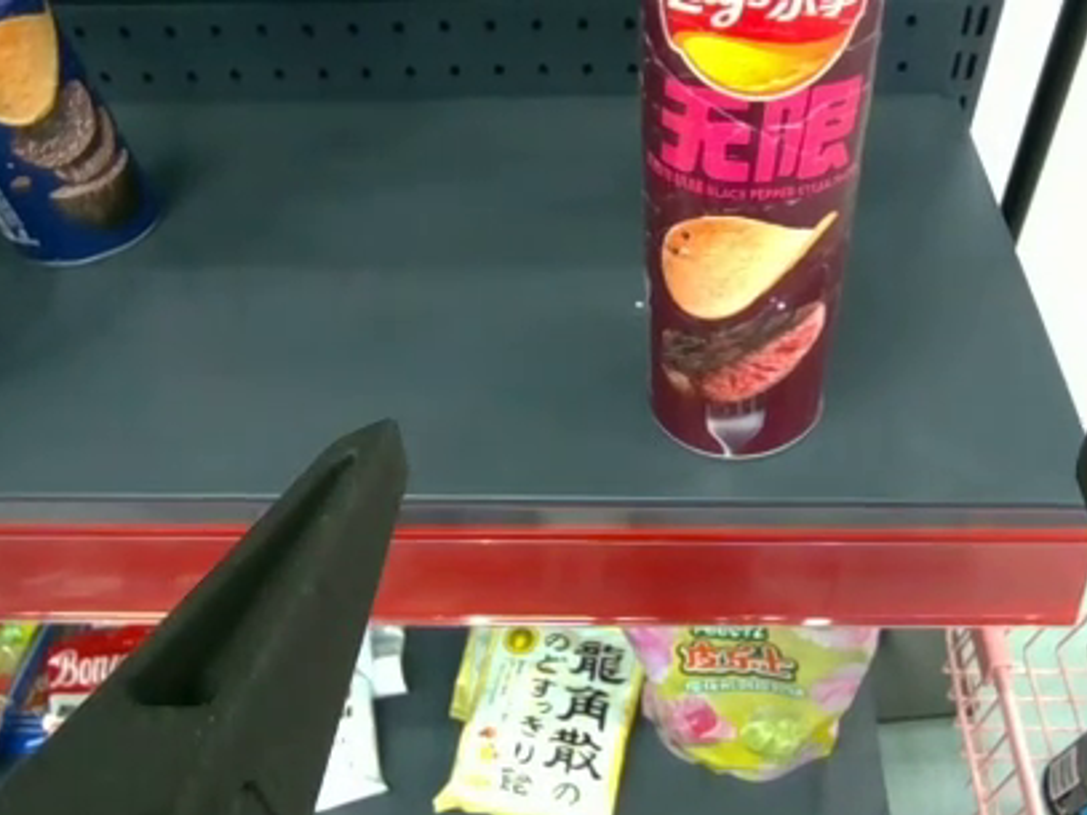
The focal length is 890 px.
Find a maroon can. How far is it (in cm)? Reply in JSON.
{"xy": [759, 65], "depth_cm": 20.1}
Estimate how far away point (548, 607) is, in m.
0.314
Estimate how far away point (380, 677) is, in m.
0.692
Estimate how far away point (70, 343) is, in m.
0.366
